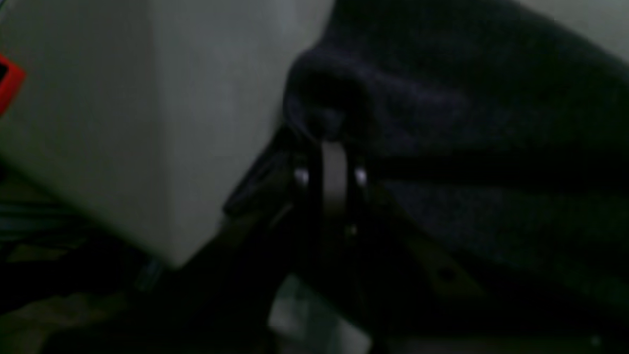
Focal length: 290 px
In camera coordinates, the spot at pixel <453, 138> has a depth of 11.4 centimetres.
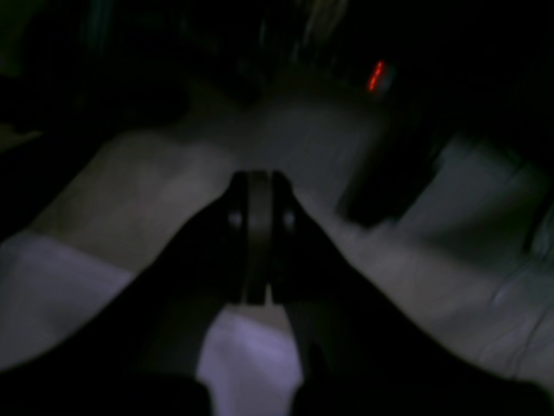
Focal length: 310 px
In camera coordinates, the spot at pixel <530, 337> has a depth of 44.0 centimetres.
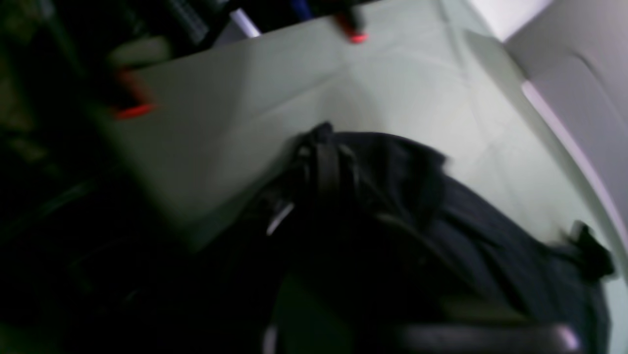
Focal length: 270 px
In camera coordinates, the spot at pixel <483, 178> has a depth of 43.0 centimetres.
